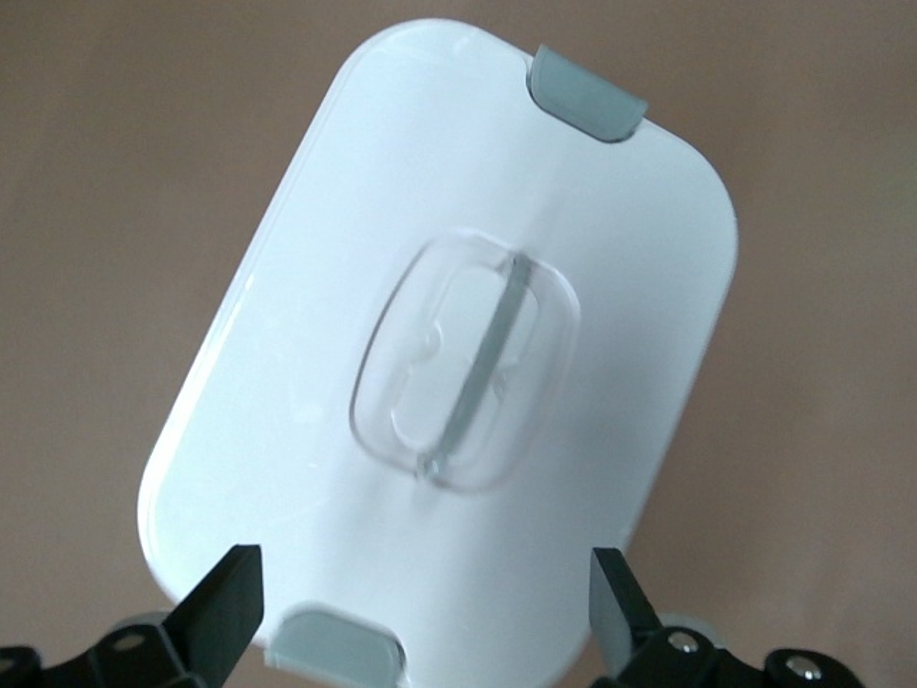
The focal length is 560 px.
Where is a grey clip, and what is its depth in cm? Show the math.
Pixel: (565, 89)
Edge pixels: (530, 70), (635, 128)
Apparent size = sqrt((635 - 530)**2 + (128 - 70)**2) = 120 px
True size ~ 6.4 cm
Depth = focal length * true size / apparent size = 560 * 6.4 / 120 = 29.9 cm
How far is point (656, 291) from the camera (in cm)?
30.2
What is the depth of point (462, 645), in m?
0.284
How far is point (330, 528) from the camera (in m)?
0.274
